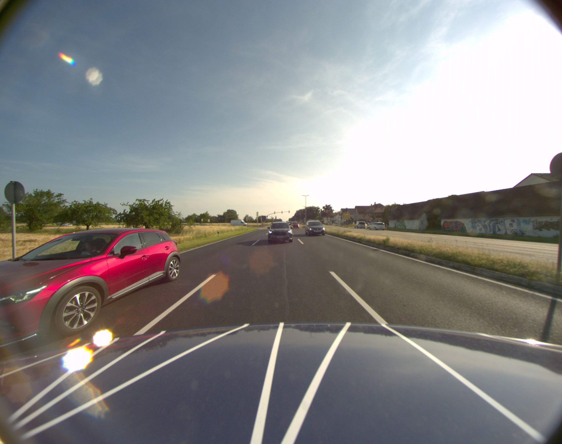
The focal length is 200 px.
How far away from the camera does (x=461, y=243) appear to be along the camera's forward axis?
14.7 meters

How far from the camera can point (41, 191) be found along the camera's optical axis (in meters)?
31.2

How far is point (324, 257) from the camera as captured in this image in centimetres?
904

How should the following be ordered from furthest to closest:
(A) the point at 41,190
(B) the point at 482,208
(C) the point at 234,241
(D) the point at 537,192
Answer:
(A) the point at 41,190
(B) the point at 482,208
(D) the point at 537,192
(C) the point at 234,241

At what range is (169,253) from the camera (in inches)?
214

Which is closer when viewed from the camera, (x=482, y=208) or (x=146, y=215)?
(x=146, y=215)

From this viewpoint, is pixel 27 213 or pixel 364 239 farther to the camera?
pixel 27 213

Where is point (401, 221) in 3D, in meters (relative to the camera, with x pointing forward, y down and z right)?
(48.63, -0.78, 29.45)

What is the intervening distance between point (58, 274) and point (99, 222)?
43873mm

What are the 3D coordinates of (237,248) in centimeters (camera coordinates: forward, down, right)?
(1339, 162, -305)

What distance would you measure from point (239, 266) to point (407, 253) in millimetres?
7279

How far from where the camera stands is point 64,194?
33.1 metres

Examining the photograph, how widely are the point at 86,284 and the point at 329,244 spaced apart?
1225 cm

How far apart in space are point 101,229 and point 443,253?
1865 inches

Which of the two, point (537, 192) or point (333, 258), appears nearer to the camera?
point (333, 258)

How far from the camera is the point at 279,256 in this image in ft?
31.7

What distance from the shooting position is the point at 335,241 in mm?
15890

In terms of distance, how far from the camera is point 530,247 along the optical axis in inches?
508

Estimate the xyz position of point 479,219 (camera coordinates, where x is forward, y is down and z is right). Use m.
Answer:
(29.28, -0.76, 29.23)

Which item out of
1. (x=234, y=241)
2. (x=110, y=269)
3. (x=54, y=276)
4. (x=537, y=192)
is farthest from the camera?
(x=537, y=192)

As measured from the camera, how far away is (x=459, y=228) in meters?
32.6

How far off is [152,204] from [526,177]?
212 feet

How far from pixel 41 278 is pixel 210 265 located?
213 inches
